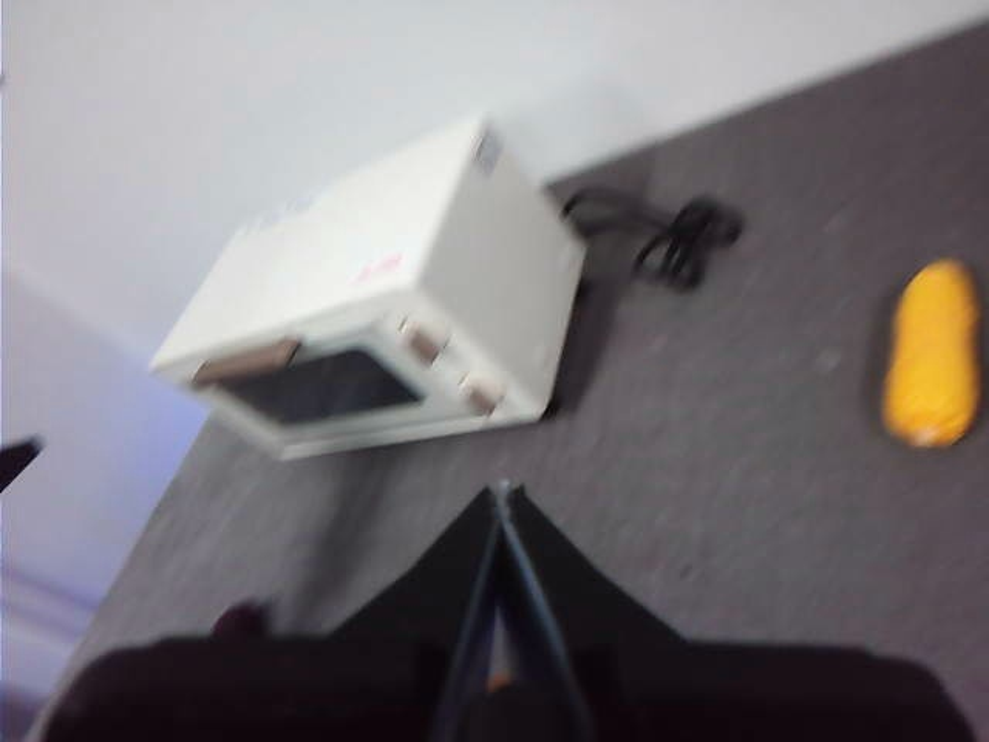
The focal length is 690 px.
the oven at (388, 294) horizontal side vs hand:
left
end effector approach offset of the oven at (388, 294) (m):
0.361
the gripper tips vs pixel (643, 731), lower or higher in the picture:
higher
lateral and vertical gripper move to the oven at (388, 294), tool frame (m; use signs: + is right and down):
[-0.082, 0.056]
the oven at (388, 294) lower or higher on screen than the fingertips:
higher
